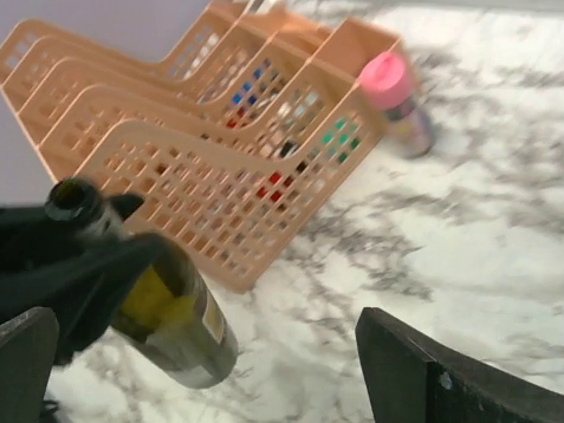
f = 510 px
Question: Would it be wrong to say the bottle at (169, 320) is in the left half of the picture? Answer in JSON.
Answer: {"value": "no"}

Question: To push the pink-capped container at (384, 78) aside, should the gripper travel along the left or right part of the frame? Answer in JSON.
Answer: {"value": "right"}

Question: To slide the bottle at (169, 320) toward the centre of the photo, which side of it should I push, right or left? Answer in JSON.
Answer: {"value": "left"}

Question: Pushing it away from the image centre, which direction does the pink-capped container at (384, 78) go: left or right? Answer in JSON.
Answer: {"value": "right"}

